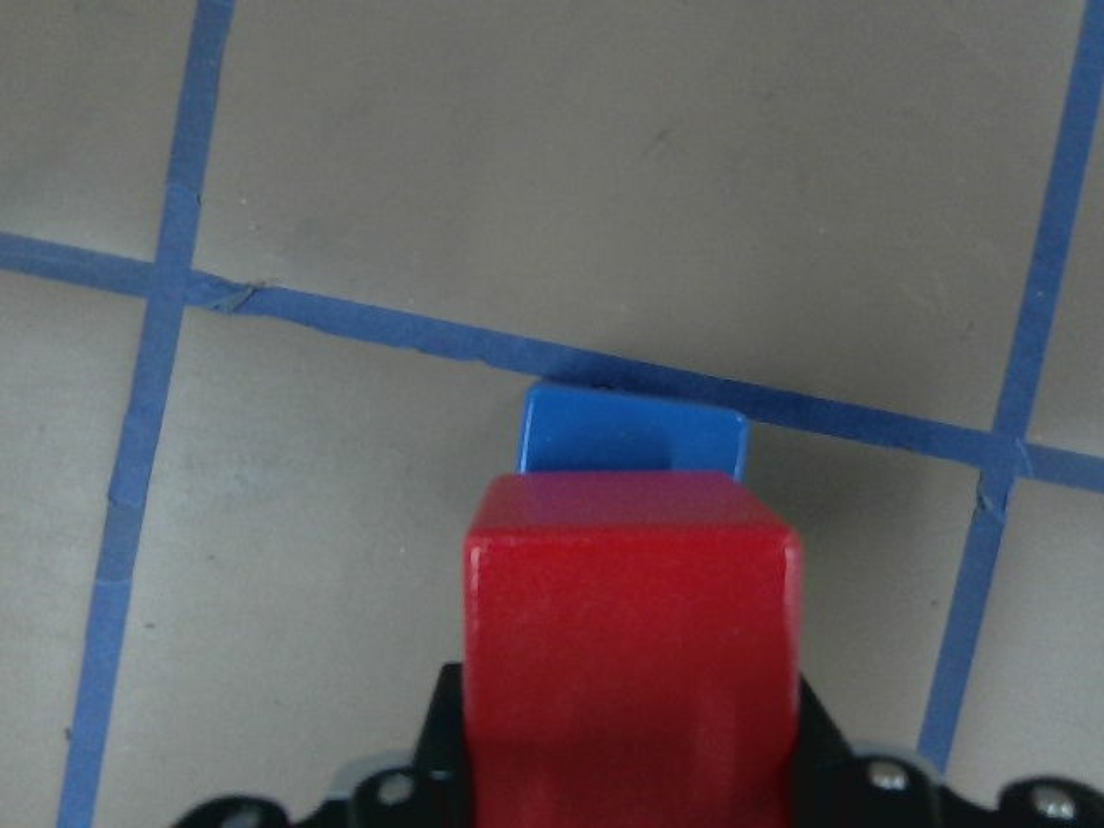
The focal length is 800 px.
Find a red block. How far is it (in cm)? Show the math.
Position in the image: (633, 595)
Opposite edges: (466, 650), (796, 650)
Apparent size = 796 - 466 = 330 px
True size ≈ 4.8 cm
Distance from the camera = focal length × true size / apparent size = 800 × 4.8 / 330 = 11.6 cm
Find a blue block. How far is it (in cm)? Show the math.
Position in the image: (577, 430)
Opposite edges: (524, 427), (748, 434)
Apparent size = √((748 - 524)² + (434 - 427)²) = 224 px
True size ≈ 4.9 cm
Distance from the camera = focal length × true size / apparent size = 800 × 4.9 / 224 = 17.5 cm
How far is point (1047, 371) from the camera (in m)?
0.227
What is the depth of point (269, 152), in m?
0.218
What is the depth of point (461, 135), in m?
0.219
